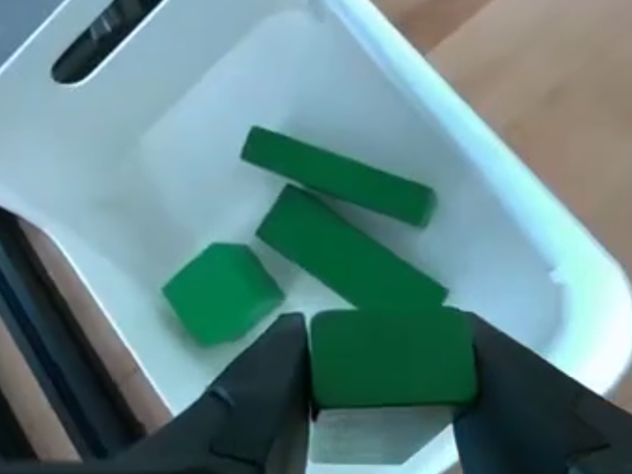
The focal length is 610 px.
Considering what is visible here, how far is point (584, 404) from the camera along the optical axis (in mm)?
72

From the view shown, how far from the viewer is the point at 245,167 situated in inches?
10.37

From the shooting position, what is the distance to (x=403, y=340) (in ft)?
0.291

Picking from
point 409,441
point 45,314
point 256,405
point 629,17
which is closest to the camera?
point 256,405

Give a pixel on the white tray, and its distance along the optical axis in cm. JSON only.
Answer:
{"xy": [545, 280], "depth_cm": 22.5}

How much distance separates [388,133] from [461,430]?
0.168m

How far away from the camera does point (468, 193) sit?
0.774ft

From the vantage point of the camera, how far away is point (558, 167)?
0.755 feet

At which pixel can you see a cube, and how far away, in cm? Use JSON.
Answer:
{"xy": [222, 295], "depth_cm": 22.9}

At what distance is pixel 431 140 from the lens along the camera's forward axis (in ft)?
0.792

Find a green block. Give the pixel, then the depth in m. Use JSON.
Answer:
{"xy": [392, 362], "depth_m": 0.088}

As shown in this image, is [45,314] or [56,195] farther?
[45,314]

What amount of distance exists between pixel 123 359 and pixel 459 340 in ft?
0.717

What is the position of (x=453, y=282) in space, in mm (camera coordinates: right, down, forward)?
(54, 18, 235)

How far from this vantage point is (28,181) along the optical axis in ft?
0.752

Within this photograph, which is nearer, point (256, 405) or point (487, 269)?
point (256, 405)

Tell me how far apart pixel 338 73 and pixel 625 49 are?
4.41 inches

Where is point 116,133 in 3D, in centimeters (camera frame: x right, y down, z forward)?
(-8.6, -4.5, 26.3)

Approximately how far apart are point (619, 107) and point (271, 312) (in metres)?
0.157

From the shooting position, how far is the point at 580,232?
0.495 ft
